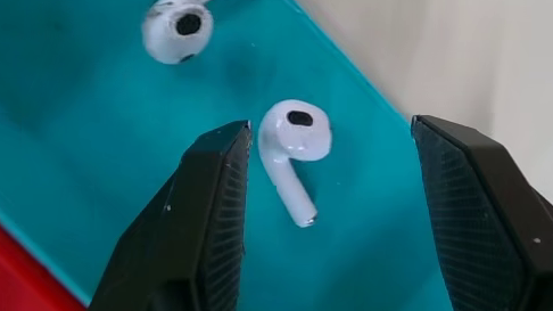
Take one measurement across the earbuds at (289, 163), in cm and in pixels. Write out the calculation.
Actual size ≈ 3.3 cm
Edge pixels: (282, 201), (302, 102)
Size in pixels = √((302 - 282)² + (201 - 102)²) = 101 px
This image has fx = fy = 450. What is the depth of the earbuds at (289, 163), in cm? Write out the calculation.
Depth = focal length · actual size / size in pixels = 450 · 3.3 / 101 = 14.7 cm
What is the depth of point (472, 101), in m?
0.180
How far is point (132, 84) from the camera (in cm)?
13.9
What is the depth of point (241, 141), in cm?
10.1
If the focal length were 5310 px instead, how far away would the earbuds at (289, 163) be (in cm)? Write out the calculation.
Depth = focal length · actual size / size in pixels = 5310 · 3.3 / 101 = 173.5 cm
